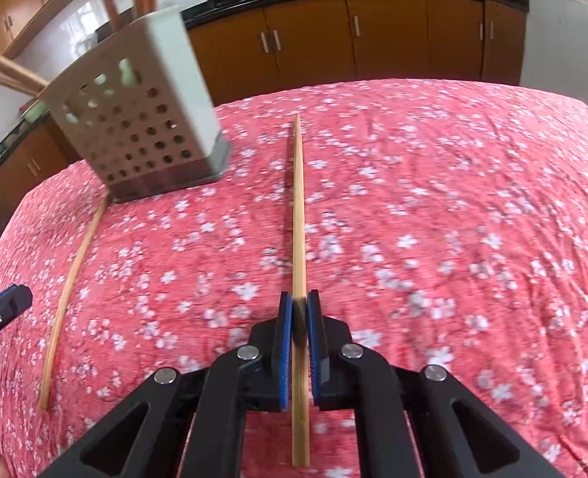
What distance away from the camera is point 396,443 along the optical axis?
0.041 m

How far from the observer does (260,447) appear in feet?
0.301

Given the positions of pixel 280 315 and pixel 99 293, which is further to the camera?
pixel 99 293

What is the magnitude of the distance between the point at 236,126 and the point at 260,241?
0.163 m

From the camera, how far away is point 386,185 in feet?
0.561

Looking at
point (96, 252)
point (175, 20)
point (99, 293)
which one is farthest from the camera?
point (96, 252)

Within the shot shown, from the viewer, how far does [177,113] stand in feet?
0.526

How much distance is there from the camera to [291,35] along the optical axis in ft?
3.181

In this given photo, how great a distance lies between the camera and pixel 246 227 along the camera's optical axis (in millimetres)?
171

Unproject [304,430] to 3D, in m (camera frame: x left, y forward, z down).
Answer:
(-0.004, 0.091, 0.079)

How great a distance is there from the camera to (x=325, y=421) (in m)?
0.095

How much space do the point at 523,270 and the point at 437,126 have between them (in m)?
0.155

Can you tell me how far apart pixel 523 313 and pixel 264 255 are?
0.149m

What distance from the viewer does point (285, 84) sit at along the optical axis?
117.4cm

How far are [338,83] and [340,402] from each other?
1.081 feet

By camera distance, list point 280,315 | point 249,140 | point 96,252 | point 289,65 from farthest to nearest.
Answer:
point 289,65 → point 249,140 → point 96,252 → point 280,315

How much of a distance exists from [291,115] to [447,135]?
6.03 inches

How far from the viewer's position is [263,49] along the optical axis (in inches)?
40.09

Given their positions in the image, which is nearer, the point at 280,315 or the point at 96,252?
the point at 280,315

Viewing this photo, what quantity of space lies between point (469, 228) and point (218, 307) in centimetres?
15.2

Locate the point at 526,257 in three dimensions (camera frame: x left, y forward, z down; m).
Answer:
(-0.136, 0.114, 0.012)

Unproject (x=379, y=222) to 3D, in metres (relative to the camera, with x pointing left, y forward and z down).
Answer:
(-0.050, 0.153, -0.010)

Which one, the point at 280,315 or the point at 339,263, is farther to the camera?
the point at 339,263
